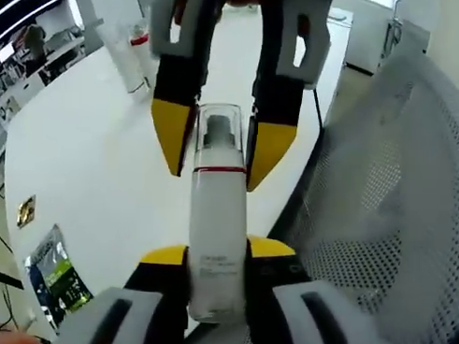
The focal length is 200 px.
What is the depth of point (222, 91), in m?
0.38
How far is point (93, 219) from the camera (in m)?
0.22
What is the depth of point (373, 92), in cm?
18.2
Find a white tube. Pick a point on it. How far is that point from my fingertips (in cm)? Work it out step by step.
Where the fingertips would meet: pixel (212, 226), depth ≈ 12.4 cm
White tube: pixel (218, 201), depth ≈ 9.2 cm
Forward = object depth − fingertip depth = 9.2 − 12.4 = -3.2 cm
Right of the fingertips ≈ 0.3 cm
Down from the fingertips ≈ -2.6 cm
Total distance = √(forward² + right² + down²) = √((-3.2)² + 0.3² + (-2.6)²) = 4.1 cm
